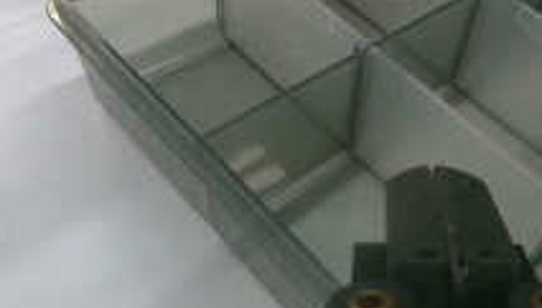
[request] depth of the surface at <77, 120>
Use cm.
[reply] Close to 17.6 centimetres.
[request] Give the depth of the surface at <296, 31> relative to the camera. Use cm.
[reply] About 16.0 centimetres from the camera.
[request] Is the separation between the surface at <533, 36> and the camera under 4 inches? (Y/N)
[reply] N
